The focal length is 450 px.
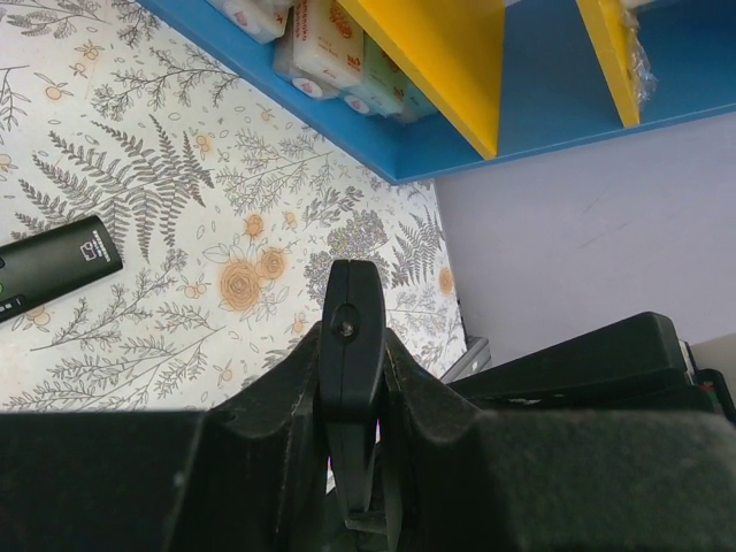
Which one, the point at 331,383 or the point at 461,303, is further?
the point at 461,303

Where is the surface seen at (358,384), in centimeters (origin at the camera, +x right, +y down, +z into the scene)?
(0.0, 2.1, 9.1)

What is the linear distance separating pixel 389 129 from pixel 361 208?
0.366 ft

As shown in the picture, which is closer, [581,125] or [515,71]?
[581,125]

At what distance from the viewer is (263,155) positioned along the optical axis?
1.378ft

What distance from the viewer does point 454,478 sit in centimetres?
3.9

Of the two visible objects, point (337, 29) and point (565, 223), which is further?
point (565, 223)

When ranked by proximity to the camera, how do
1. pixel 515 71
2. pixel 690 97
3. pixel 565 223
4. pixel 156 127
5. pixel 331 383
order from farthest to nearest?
pixel 565 223 > pixel 515 71 > pixel 690 97 > pixel 156 127 > pixel 331 383

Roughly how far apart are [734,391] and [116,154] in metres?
0.365

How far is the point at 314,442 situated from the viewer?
0.081 metres

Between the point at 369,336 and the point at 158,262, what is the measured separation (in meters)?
0.287

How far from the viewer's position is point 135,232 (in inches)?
12.75

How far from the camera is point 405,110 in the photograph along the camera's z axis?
538 mm

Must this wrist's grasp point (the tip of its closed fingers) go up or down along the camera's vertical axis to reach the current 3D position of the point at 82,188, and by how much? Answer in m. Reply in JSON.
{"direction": "up", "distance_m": 0.080}

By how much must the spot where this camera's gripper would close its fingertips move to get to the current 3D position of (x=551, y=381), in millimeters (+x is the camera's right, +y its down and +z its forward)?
(73, 20, 18)

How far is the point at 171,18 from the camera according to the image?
0.345m

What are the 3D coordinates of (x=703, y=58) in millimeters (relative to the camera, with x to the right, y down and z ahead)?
(287, -185, 372)

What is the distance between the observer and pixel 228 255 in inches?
15.14

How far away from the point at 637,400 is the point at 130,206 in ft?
1.066

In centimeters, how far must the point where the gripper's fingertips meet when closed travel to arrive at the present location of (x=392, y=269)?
42.4

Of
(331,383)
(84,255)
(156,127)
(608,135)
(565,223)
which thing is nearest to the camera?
(331,383)

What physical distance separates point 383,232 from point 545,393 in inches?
15.95

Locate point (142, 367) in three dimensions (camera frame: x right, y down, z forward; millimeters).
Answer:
(-156, 63, 323)

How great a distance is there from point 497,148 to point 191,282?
1.114ft

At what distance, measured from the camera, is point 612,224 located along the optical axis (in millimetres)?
585

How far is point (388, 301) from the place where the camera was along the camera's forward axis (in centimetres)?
56.0

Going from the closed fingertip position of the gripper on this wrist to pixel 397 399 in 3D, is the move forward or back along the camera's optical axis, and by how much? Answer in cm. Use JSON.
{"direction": "back", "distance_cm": 6.5}
